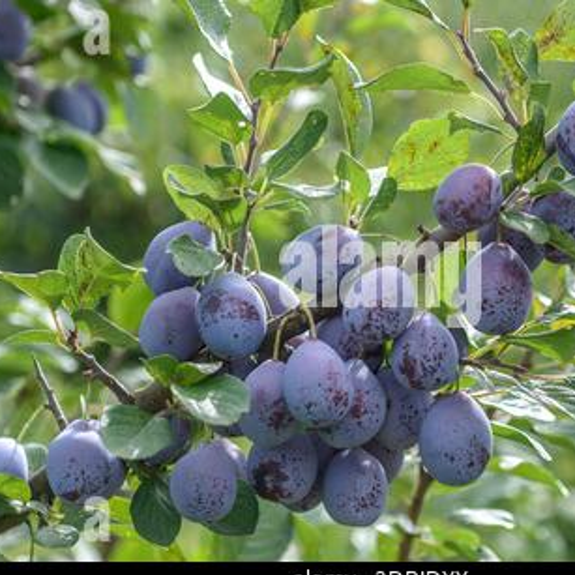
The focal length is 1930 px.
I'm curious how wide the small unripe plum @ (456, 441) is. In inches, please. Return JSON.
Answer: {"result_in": 1.2}
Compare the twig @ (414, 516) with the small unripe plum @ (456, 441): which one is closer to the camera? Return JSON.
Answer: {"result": "small unripe plum"}
